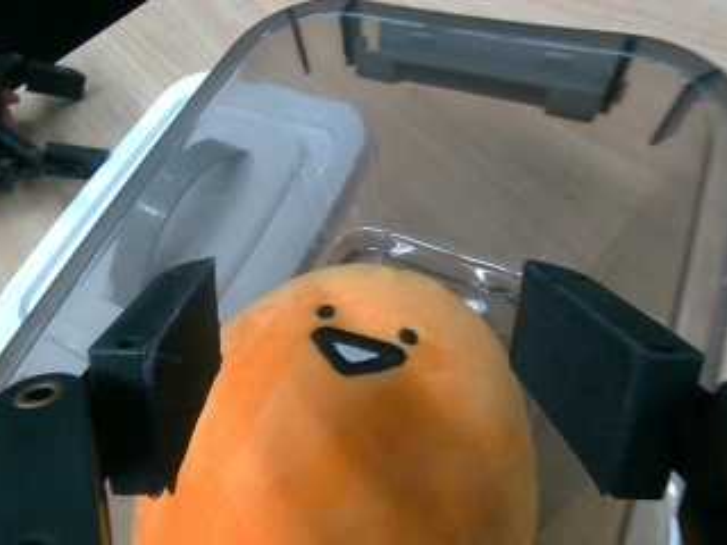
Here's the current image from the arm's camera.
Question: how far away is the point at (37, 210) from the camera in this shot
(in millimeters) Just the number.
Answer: 332

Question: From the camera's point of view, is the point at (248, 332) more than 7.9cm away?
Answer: Yep

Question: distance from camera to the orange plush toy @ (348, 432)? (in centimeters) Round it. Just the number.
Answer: 13

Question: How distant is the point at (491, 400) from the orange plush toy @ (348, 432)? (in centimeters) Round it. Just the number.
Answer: 5

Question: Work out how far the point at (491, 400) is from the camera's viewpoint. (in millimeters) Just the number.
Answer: 149

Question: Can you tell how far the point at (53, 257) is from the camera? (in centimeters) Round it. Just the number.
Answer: 30

